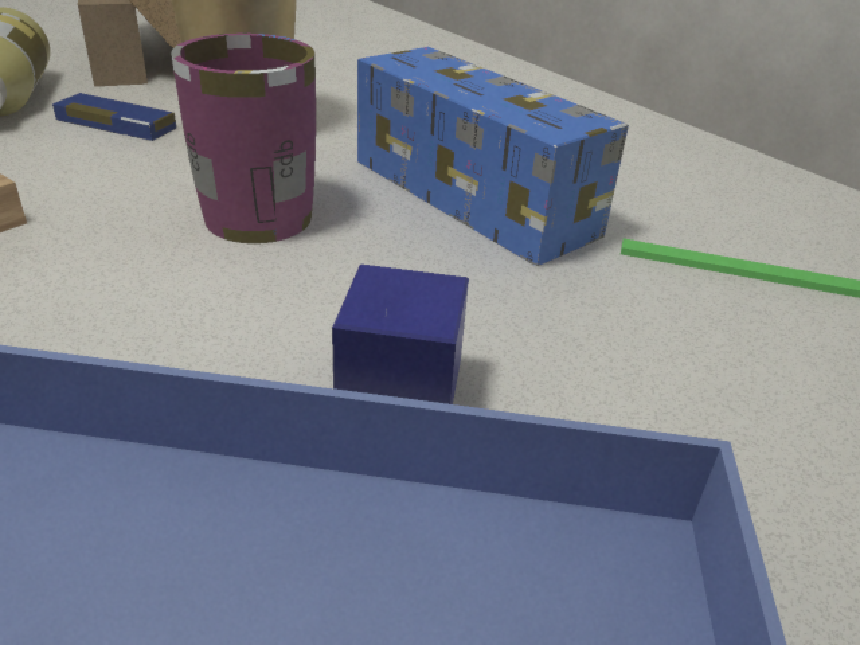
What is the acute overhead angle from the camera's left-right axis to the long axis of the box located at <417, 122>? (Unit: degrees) 50
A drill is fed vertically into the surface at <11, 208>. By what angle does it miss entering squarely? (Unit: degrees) 90
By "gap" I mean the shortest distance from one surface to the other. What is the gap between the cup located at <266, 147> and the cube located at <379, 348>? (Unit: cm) 9.4
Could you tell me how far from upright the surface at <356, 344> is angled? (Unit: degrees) 0
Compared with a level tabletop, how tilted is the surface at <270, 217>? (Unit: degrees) 84
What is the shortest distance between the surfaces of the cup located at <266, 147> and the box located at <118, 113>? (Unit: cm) 9.6
